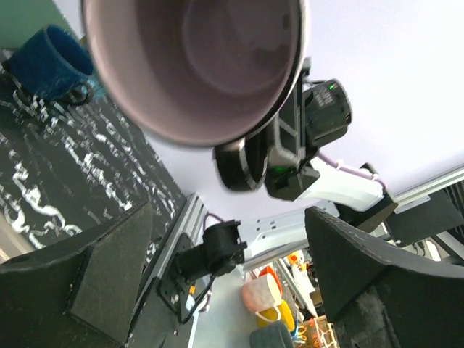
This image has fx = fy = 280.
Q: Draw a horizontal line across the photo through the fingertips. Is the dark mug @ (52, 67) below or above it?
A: Above.
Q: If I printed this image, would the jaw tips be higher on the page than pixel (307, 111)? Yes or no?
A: No.
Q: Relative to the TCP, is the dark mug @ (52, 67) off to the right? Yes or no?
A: No.
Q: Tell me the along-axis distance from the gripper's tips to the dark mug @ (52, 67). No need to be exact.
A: 30 centimeters.
